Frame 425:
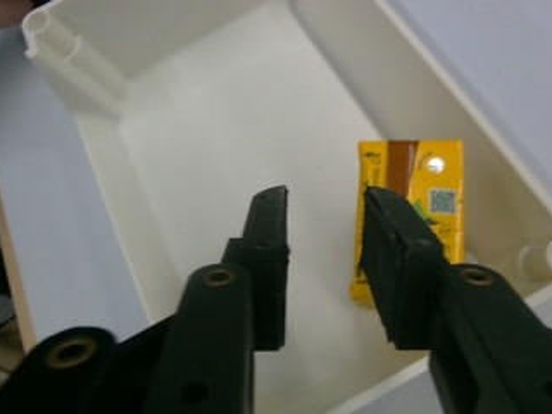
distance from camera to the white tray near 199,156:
29 cm
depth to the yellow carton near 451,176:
13 cm
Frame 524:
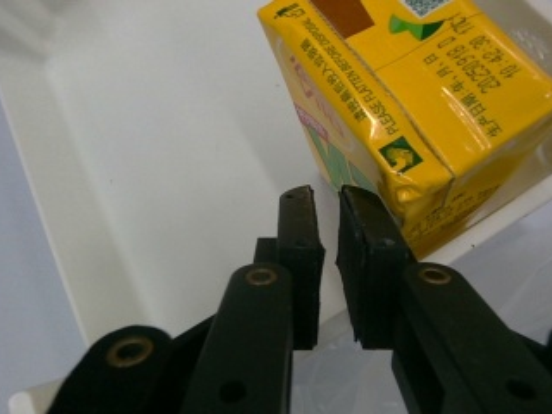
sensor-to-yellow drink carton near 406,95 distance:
8 cm
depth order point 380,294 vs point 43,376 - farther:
point 43,376
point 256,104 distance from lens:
21 cm
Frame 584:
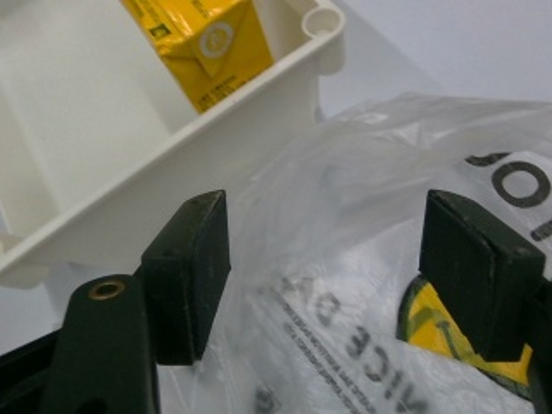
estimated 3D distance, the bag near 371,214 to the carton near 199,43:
12 cm
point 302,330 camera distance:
19 cm
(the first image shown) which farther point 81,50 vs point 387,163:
point 81,50
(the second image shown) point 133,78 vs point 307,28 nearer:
point 307,28
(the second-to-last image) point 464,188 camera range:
9 cm
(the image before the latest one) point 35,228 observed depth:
23 cm
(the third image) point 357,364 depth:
18 cm
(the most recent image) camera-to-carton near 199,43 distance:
14 cm
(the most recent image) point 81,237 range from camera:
17 cm
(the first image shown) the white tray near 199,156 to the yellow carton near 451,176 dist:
20 cm
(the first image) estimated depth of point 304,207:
25 cm
